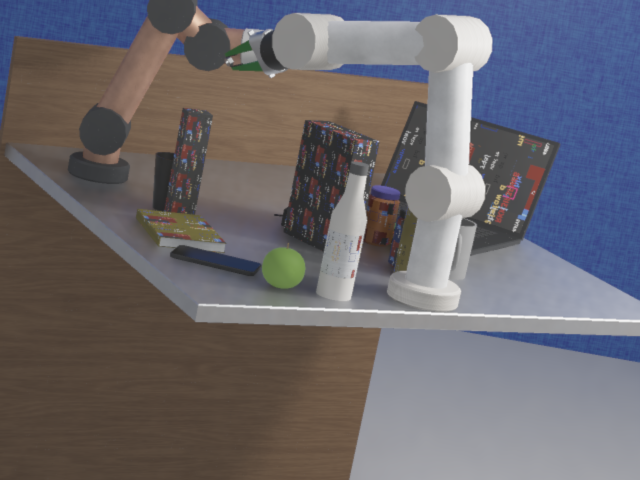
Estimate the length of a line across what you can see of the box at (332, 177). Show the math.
True span: about 22.8 cm
Endpoints: (318, 248), (343, 127)
Apparent span = sqrt((343 - 318)^2 + (248 - 127)^2) = 124 px
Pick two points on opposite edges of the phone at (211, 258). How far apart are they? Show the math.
True span: about 15.3 cm
Endpoints: (173, 250), (258, 270)
Apparent span = sqrt((258 - 173)^2 + (270 - 250)^2) = 87 px
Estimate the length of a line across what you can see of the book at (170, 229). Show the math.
True span: about 13.8 cm
Endpoints: (142, 226), (218, 235)
Apparent span = sqrt((218 - 142)^2 + (235 - 226)^2) = 77 px
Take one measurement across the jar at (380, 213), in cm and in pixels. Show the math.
True span: about 11.4 cm
Endpoints: (374, 245), (386, 187)
Apparent span = sqrt((386 - 374)^2 + (245 - 187)^2) = 59 px
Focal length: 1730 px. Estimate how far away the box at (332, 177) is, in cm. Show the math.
Depth = focal length * true span / apparent span = 1730 * 22.8 / 124 = 318.1 cm
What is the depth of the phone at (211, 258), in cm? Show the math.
Depth = focal length * true span / apparent span = 1730 * 15.3 / 87 = 304.2 cm
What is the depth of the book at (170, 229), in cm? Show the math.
Depth = focal length * true span / apparent span = 1730 * 13.8 / 77 = 310.1 cm
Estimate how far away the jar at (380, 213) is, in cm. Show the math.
Depth = focal length * true span / apparent span = 1730 * 11.4 / 59 = 334.3 cm
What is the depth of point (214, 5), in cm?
563.2
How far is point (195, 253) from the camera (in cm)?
298.2
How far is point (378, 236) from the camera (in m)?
3.311
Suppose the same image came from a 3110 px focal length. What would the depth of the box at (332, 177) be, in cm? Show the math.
Depth = focal length * true span / apparent span = 3110 * 22.8 / 124 = 571.8 cm
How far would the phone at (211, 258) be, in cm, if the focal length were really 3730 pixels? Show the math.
Depth = focal length * true span / apparent span = 3730 * 15.3 / 87 = 656.0 cm
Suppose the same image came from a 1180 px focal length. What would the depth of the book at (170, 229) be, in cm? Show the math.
Depth = focal length * true span / apparent span = 1180 * 13.8 / 77 = 211.5 cm
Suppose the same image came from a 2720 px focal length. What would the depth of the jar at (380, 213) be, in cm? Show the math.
Depth = focal length * true span / apparent span = 2720 * 11.4 / 59 = 525.6 cm
